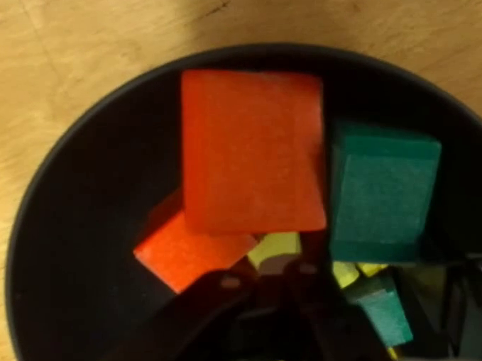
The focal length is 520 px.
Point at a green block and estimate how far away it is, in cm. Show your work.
Location: (384, 193)
Opposite edges: (331, 191), (430, 198)
Size in pixels = √((430 - 331)² + (198 - 191)²) = 99 px
Physical size ≈ 3.0 cm
Distance from the camera = focal length · physical size / size in pixels = 520 · 3.0 / 99 = 15.8 cm
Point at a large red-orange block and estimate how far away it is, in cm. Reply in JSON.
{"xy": [253, 150], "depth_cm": 15.3}
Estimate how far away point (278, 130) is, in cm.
15.3
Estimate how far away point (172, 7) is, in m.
0.197
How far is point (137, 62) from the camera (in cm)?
20.4
